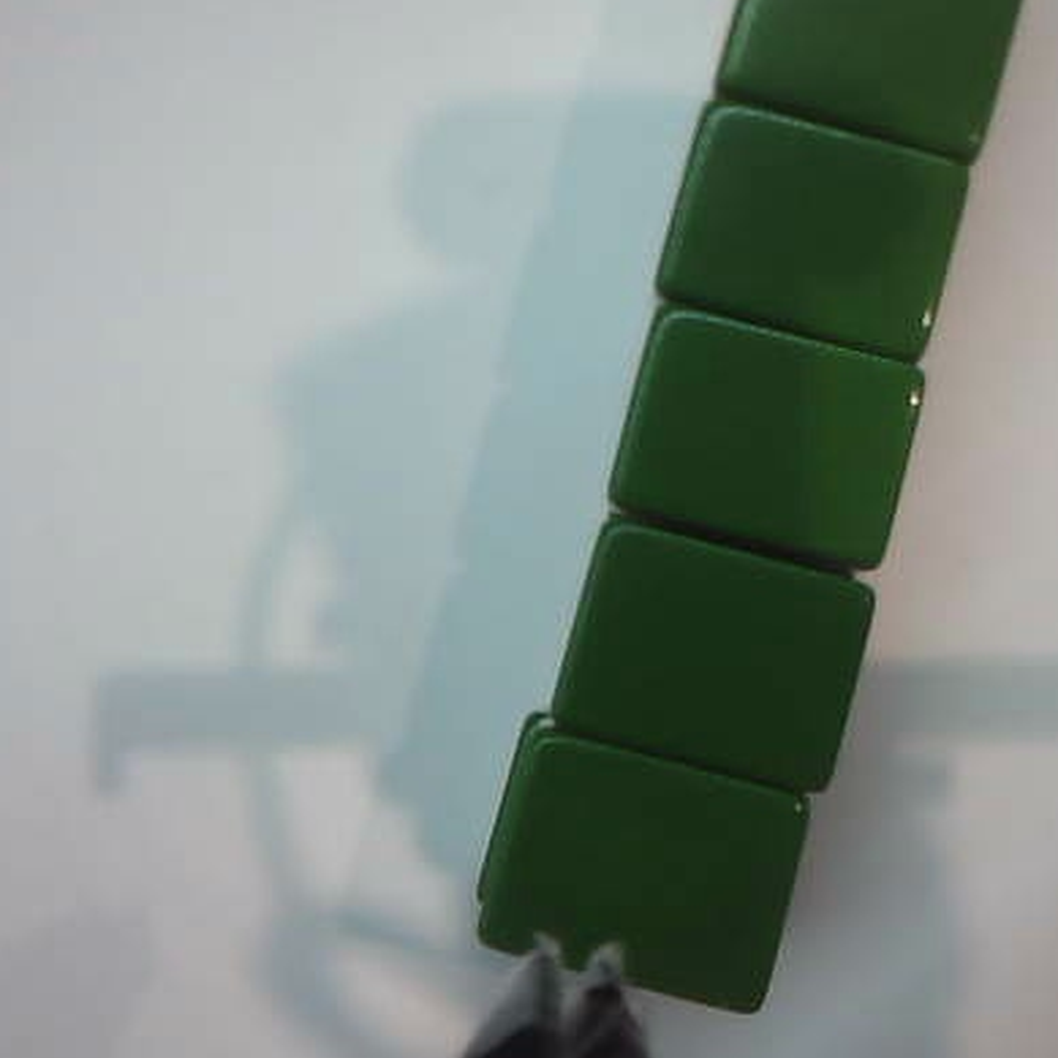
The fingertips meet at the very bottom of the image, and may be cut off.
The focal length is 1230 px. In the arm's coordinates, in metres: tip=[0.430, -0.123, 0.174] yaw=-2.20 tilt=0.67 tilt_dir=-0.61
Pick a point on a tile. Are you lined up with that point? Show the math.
Tile: at (811, 229)
Where the gripper would land if it went straight down: (628, 869)
Gap right in the image: about 0.025 m
Gap up in the image: about 0.098 m
Image right, in the arm's axes = (cos(yaw), sin(yaw)) = (cos(-2.20), sin(-2.20)) = (-0.589, -0.808)
Image up, in the arm's axes = (-sin(yaw), cos(yaw)) = (0.808, -0.589)
Move = gap right * image right + gap up * image up = 0.025 * (-0.589, -0.808) + 0.098 * (0.808, -0.589) = (0.064, -0.078) m
Goal = tip + move = (0.430, -0.123) + (0.064, -0.078) = (0.494, -0.201) m
Distance to move = sqrt(0.064^2 + (-0.078)^2) = 0.101 m
Lined up (within 0.02 m)? 0.101 >= 0.02, so no
